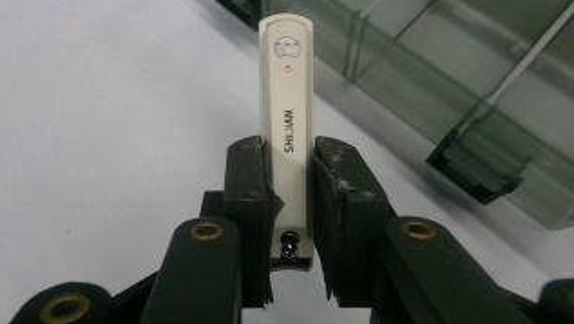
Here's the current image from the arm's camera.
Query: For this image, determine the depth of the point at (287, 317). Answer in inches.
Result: That's 5.4 inches.
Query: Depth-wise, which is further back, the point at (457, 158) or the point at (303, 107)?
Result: the point at (457, 158)
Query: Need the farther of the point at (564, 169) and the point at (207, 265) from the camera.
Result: Probably the point at (564, 169).
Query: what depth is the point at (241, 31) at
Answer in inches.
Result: The point at (241, 31) sits about 7.1 inches away.
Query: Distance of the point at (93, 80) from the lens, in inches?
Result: The depth is 6.9 inches.
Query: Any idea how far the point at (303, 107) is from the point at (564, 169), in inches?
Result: Roughly 3.1 inches in a straight line.
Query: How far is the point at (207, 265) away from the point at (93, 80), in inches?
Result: Somewhere around 5.8 inches.
